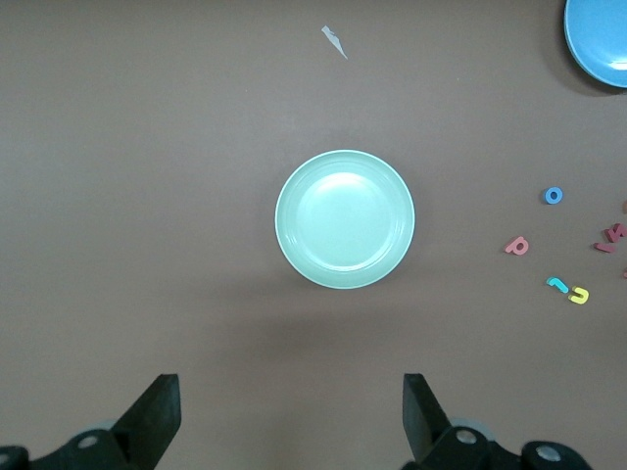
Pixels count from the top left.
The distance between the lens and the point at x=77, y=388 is 23.2 in.
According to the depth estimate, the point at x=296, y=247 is 21.7 in from the camera.
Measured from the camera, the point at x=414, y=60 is 21.1 in away.
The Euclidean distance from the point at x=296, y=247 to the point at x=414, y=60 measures 12.4 in.
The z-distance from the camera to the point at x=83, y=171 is 21.6 in.
